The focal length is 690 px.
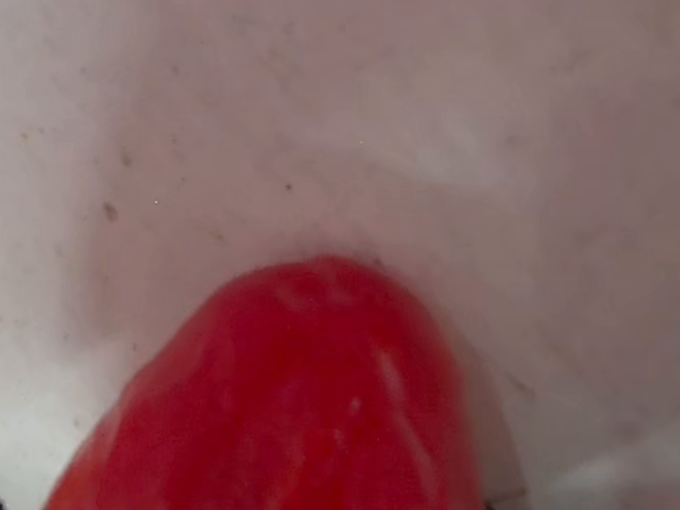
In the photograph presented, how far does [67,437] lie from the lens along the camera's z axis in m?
0.130

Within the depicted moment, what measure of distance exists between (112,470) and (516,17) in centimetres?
6.1

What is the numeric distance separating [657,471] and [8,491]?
119 mm

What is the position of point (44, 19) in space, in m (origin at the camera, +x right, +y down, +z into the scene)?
(-0.040, -0.030, 0.086)

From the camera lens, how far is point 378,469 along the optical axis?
0.251 feet

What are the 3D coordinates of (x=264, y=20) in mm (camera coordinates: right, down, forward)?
(-9, -27, 80)

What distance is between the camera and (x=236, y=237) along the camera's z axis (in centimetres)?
9.7

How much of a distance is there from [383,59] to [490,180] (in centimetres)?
1.8

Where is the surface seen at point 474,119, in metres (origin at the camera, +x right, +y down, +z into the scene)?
(0.015, -0.015, 0.081)

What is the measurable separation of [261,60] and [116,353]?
0.187ft

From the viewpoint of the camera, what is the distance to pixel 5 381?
0.127m

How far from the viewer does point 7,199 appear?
104 millimetres

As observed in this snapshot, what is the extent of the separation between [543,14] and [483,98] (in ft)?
0.035

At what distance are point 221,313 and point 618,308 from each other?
4.7cm

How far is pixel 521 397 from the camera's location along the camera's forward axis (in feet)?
0.327

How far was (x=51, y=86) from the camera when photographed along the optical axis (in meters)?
0.091

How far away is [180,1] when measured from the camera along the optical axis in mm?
81

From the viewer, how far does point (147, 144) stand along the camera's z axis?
93 mm
